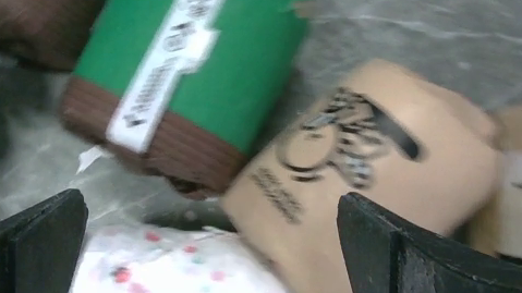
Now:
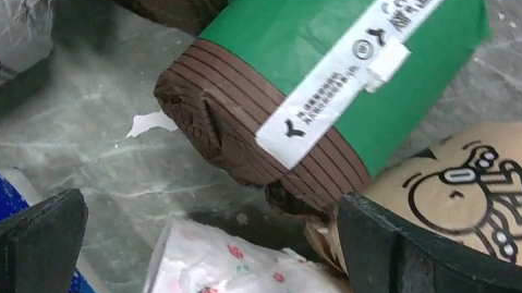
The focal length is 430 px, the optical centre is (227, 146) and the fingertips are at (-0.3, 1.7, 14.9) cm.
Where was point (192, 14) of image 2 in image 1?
[71, 59]
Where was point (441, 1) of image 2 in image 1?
out of view
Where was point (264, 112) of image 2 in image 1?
[107, 115]
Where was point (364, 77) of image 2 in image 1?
[181, 64]
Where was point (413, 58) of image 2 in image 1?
[224, 35]
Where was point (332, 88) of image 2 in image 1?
[154, 80]
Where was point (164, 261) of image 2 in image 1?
[86, 256]
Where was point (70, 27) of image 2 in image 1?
[15, 100]
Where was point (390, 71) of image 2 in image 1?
[203, 51]
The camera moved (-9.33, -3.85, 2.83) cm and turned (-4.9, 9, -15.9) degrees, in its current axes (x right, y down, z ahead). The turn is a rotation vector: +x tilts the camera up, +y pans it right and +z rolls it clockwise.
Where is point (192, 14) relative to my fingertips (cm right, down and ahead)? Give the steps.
Same point in image 1: (71, 59)
Lens distortion: small
Without the rotation = (71, 59) rotated by (4.9, -9, 15.9) degrees = (24, -41)
Shift in x = 24 - 192 = -168 px
Pixels from centre = 24 - 227 = -203 px
Depth = (focal length * move right - pixels from centre * move ahead) / shift = (430 * (-9.33) - (-203) * 2.83) / (-168) = (-4011.9 - (-574.49)) / (-168) = -3437.41 / (-168) = 20.5 cm
Right of the camera = (x - centre x) * depth / focal length = (192 - 227) * 20.5 / 430 = -1.7 cm
Down from the camera = (y - centre y) * depth / focal length = (14 - 146) * 20.5 / 430 = -6.3 cm
Offset = (right, down, depth) - fingertips = (-1.7, -6.3, 20.5) - (-0.3, 1.7, 14.9) = (-1.4, -8.0, 5.6) cm
Between the fingers? no
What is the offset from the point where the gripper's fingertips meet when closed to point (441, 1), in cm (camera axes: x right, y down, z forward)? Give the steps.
Same point in image 1: out of view, so can't triangulate
Depth ≈ 17.1 cm
Right of the camera = (x - centre x) * depth / focal length = (441 - 227) * 17.1 / 430 = 8.5 cm
Down from the camera = (y - centre y) * depth / focal length = (1 - 146) * 17.1 / 430 = -5.8 cm
Offset = (right, down, depth) - fingertips = (8.5, -5.8, 17.1) - (-0.3, 1.7, 14.9) = (8.8, -7.5, 2.2) cm
Between the fingers? no
